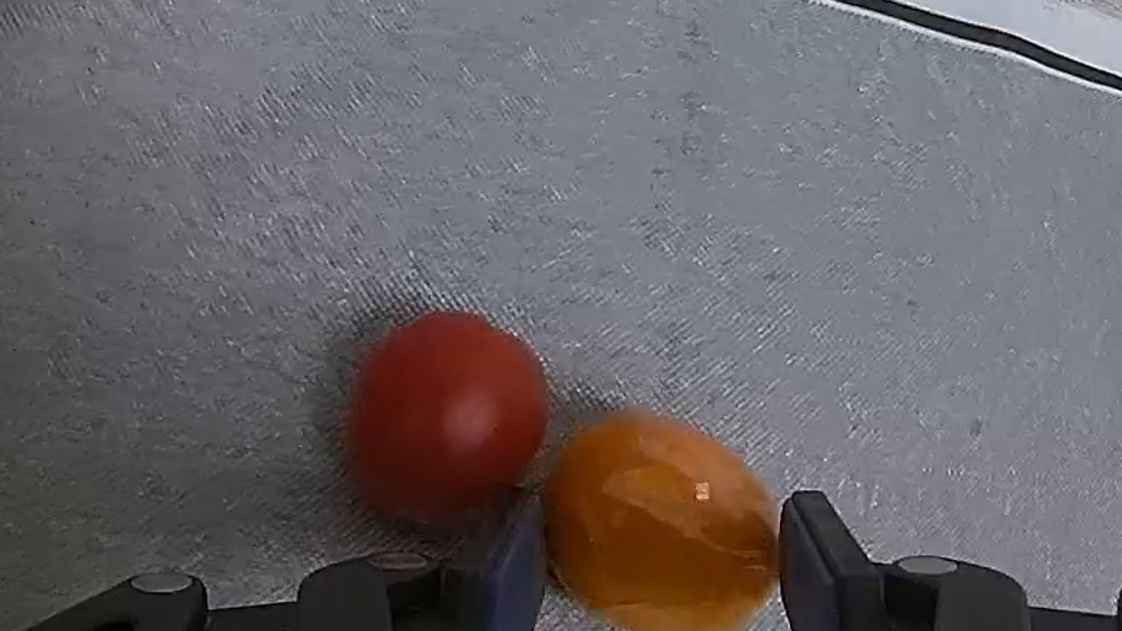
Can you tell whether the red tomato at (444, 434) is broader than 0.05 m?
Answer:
nope
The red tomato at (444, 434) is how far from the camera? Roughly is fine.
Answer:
around 16 cm
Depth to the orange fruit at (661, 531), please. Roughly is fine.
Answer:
around 14 cm
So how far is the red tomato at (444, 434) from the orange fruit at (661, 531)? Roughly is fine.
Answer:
around 4 cm
